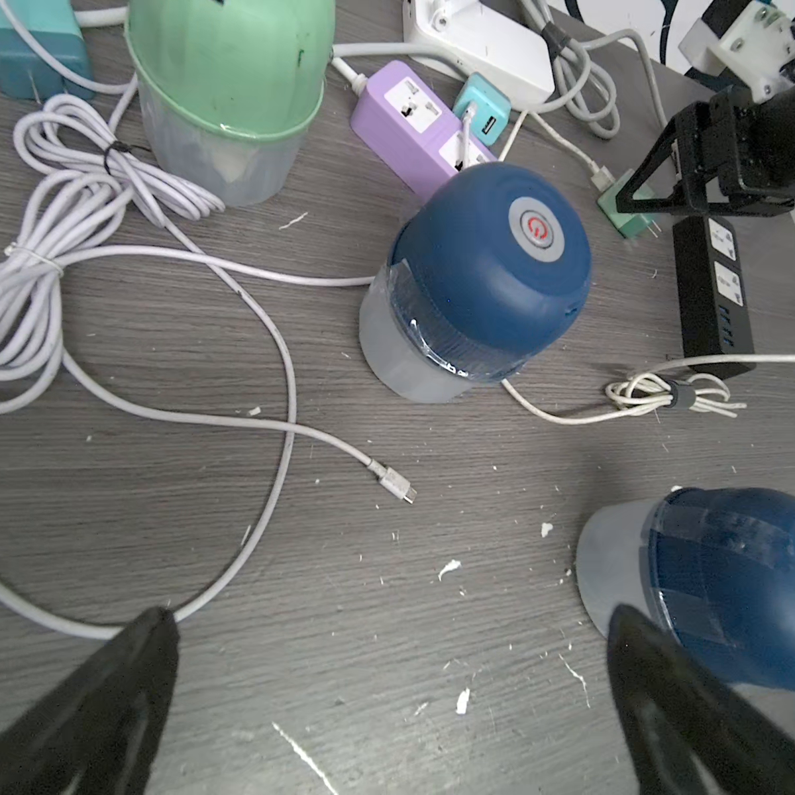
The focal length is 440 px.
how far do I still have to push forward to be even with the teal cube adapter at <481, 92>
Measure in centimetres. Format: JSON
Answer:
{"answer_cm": 32.5}
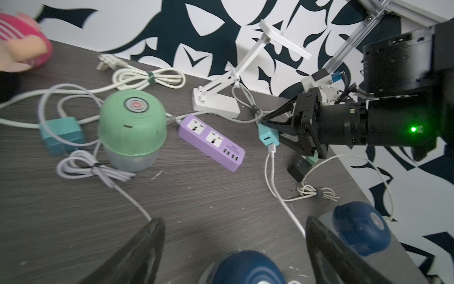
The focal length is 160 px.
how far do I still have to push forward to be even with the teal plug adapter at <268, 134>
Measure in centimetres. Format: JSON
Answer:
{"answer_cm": 19.3}
